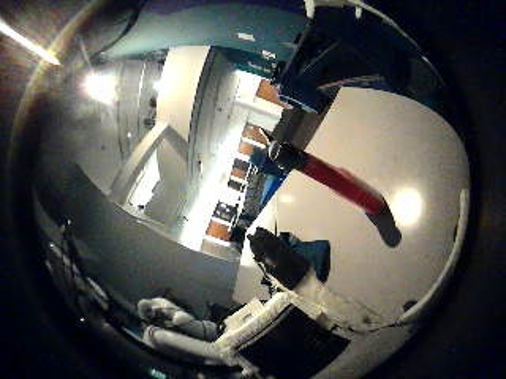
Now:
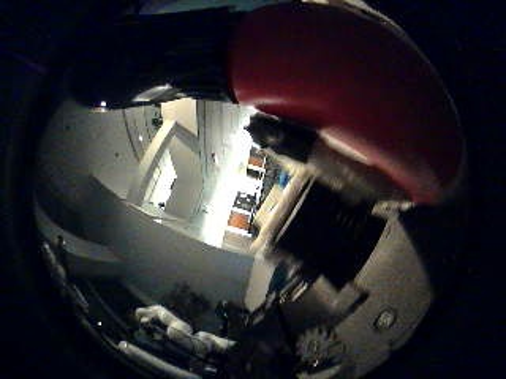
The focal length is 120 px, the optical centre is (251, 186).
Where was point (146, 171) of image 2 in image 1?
[132, 170]
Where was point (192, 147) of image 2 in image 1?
[180, 152]
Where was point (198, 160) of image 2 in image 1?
[184, 166]
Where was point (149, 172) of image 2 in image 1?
[135, 172]
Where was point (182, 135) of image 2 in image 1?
[173, 139]
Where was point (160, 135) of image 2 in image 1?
[151, 135]
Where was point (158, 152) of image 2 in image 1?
[147, 153]
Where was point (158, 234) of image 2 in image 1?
[140, 235]
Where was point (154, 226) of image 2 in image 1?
[135, 227]
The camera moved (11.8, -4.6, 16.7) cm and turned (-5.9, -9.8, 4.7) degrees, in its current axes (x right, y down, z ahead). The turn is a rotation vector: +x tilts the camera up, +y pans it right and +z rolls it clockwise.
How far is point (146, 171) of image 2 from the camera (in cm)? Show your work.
Match in image 1: (132, 170)
Lens distortion: too large to triangulate
Depth ≈ 239.9 cm
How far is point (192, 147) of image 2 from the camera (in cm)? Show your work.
Match in image 1: (180, 152)
Lens distortion: too large to triangulate
Depth ≈ 344.5 cm
